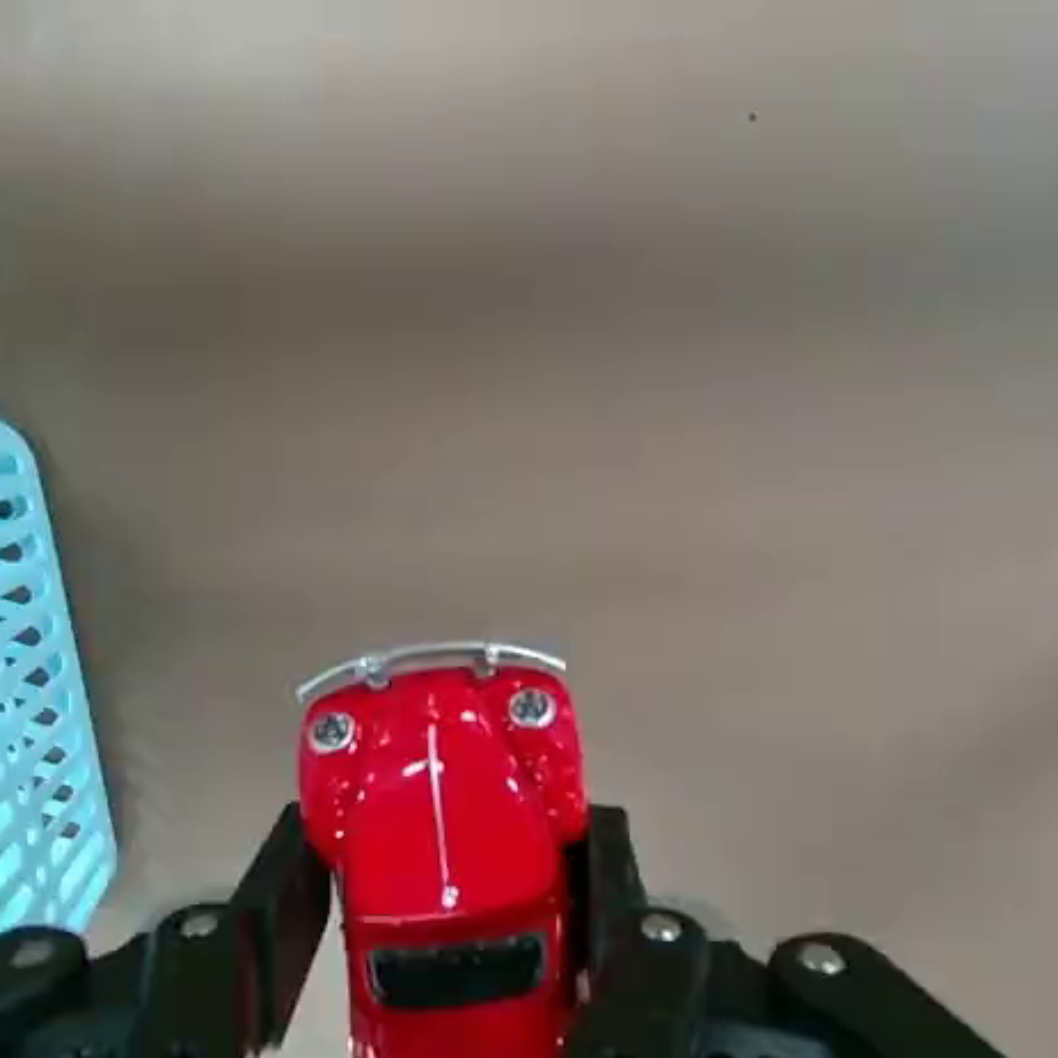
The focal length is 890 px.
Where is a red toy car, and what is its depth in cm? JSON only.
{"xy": [443, 800], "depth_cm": 12.9}
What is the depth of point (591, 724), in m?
0.46
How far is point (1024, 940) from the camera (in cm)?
48.9
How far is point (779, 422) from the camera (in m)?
0.42
